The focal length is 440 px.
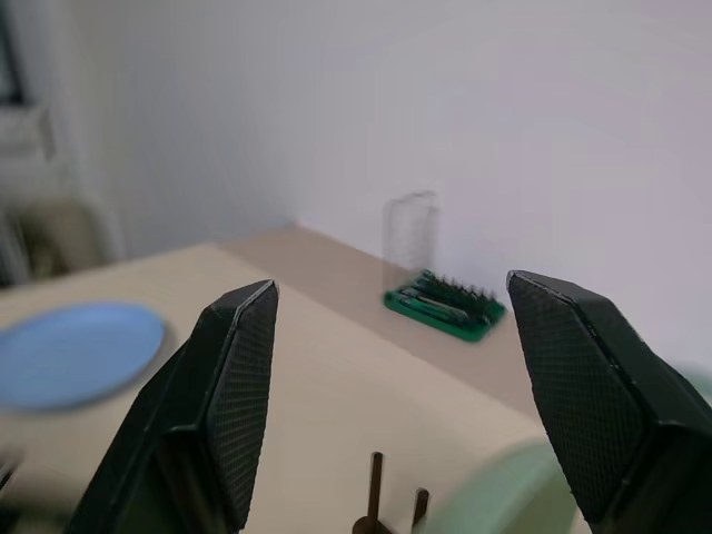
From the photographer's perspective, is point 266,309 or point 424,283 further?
point 424,283

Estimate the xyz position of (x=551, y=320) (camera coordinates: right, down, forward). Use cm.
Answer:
(3.7, 1.0, 8.1)

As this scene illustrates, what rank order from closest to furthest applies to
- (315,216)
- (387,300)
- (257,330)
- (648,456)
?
1. (648,456)
2. (257,330)
3. (387,300)
4. (315,216)

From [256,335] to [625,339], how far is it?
0.06 metres

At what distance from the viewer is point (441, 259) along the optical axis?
70.6 cm

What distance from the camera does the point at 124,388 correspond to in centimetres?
45.8

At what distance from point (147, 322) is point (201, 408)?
1.827 ft

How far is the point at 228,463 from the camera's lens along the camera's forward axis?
66 millimetres

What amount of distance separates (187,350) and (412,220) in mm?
670

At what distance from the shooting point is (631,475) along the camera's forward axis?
0.202 feet

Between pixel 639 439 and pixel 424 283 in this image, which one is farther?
pixel 424 283

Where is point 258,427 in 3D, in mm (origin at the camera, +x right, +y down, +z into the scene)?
(-17, 30, 81)

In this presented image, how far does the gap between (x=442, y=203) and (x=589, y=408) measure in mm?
626

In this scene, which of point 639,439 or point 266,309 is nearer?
point 639,439

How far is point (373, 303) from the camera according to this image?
2.144 feet

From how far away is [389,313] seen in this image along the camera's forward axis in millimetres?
632

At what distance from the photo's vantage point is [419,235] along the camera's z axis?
0.69 meters

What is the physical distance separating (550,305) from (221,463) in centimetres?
6.3

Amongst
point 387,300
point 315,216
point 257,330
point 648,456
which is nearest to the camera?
point 648,456

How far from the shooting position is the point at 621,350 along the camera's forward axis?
0.07m

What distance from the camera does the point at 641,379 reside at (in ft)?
0.20

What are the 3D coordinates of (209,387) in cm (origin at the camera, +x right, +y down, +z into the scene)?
(-2.0, 1.7, 6.2)

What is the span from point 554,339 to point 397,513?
297 mm
